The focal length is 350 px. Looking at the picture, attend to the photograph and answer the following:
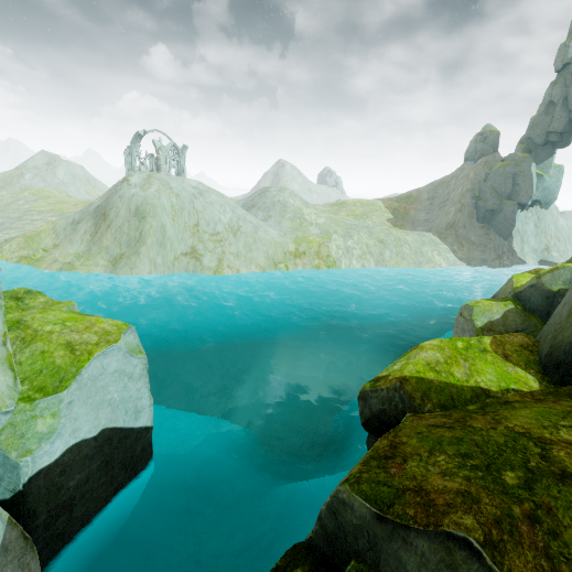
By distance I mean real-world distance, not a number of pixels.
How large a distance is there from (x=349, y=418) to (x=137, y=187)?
28138 mm

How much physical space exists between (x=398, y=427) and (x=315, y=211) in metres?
40.5

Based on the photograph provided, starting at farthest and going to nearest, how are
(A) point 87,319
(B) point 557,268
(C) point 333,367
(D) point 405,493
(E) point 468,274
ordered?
(E) point 468,274 > (C) point 333,367 > (B) point 557,268 > (A) point 87,319 > (D) point 405,493

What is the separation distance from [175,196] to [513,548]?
35.1 m

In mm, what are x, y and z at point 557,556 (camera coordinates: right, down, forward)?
(2923, 2906, 3597)

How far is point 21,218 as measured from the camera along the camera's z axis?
4793 cm

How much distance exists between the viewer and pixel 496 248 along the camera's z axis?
46023mm

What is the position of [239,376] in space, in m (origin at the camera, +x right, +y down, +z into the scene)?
(-3.48, 6.97, 27.50)

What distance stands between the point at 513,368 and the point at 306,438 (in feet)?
42.5

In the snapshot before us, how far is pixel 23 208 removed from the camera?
176ft

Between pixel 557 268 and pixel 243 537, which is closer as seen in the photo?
pixel 243 537

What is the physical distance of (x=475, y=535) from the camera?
146 inches

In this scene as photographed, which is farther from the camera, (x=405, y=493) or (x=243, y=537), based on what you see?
(x=243, y=537)

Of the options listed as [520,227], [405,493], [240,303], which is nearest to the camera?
[405,493]

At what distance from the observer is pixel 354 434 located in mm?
17492

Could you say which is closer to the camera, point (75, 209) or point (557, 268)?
point (557, 268)

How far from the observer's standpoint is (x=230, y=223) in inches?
1431

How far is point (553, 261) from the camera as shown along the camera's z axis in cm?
4731

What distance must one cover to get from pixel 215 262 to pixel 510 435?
3086 centimetres

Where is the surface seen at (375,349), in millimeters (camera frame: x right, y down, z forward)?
(8851, 6278, 34112)

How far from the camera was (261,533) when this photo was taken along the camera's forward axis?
1127 centimetres

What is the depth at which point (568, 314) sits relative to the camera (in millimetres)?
9736

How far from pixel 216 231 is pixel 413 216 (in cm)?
3313
